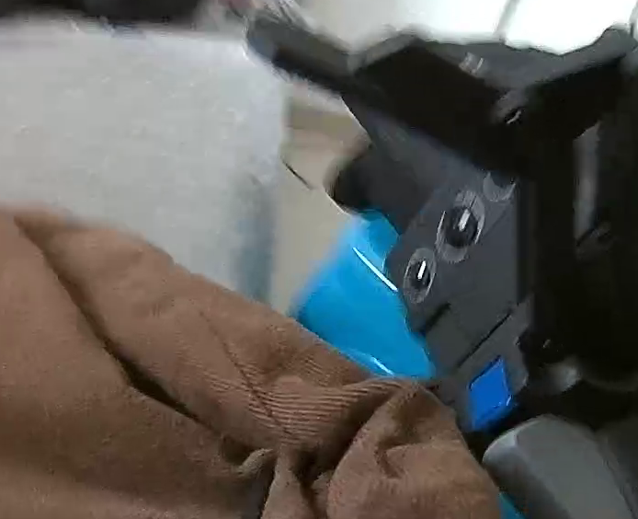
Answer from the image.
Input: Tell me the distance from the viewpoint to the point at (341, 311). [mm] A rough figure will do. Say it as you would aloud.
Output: Four hundred twenty-nine millimetres.
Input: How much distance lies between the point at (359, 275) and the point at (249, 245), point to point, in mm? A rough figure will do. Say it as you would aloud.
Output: One hundred four millimetres.
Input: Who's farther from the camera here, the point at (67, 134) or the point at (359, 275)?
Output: The point at (67, 134).
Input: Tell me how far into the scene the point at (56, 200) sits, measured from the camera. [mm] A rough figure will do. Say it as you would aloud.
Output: Four hundred seventy-three millimetres.
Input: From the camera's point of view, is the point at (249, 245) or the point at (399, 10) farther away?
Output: The point at (399, 10).
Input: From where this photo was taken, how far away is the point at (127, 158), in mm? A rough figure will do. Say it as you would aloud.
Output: Five hundred sixty-nine millimetres.
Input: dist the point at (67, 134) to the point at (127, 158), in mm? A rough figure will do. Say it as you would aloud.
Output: Ninety-six millimetres.
